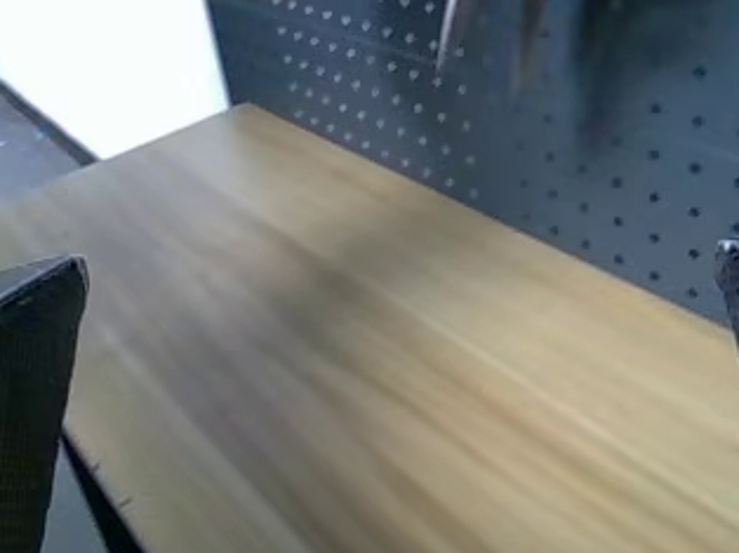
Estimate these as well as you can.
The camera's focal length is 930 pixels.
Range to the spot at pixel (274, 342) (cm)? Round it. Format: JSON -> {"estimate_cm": 53}
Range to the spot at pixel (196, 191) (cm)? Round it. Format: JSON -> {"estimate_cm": 69}
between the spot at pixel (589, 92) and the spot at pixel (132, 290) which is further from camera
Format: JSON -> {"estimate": "spot at pixel (132, 290)"}
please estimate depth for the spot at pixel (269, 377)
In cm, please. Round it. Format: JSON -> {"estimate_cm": 50}
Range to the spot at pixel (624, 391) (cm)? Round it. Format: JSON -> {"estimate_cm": 45}
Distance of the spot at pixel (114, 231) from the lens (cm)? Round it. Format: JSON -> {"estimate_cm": 66}
